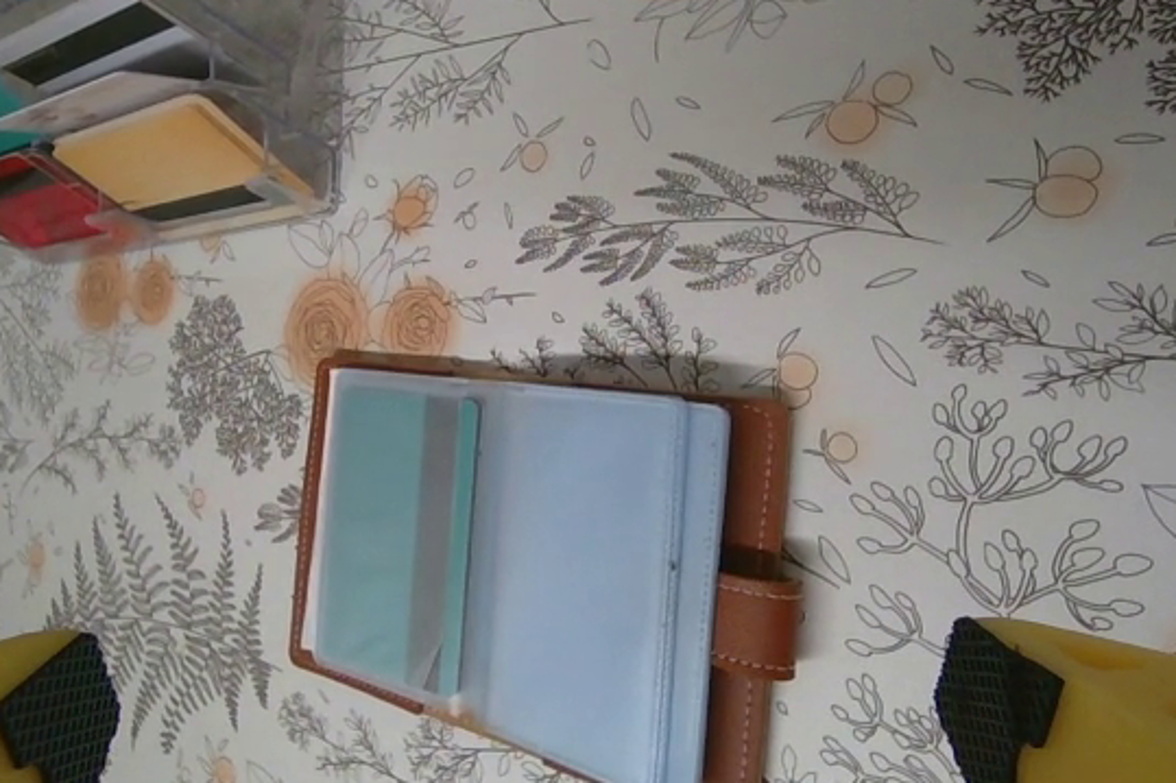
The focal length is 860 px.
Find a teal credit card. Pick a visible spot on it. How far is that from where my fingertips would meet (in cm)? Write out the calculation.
Where the fingertips would meet: pixel (525, 666), depth ≈ 9.3 cm
Teal credit card: pixel (400, 450), depth ≈ 25.8 cm
Ahead = object depth - fingertip depth = 25.8 - 9.3 = 16.5 cm
Right of the fingertips ≈ -3.6 cm
Down from the fingertips ≈ -0.3 cm
Distance = √(ahead² + right² + down²) = √(16.5² + (-3.6)² + (-0.3)²) = 16.9 cm
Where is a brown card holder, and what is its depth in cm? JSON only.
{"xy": [758, 603], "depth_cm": 19.0}
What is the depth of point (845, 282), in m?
0.20
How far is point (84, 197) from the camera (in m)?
0.33
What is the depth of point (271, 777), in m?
0.29
